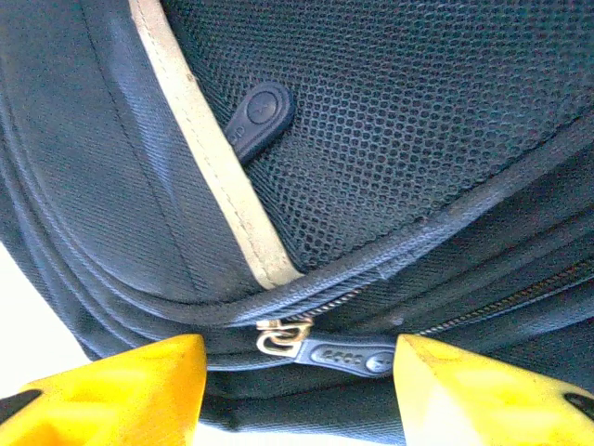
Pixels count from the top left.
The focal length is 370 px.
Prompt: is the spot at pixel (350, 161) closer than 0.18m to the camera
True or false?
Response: True

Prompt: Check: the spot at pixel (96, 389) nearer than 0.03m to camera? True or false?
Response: False

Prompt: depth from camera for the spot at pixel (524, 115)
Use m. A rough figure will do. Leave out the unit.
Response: 0.07

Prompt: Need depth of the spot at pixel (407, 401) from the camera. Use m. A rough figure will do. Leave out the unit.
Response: 0.08

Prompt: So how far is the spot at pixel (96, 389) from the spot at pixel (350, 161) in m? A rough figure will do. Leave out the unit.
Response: 0.07

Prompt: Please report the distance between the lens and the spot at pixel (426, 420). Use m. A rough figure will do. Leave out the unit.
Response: 0.07

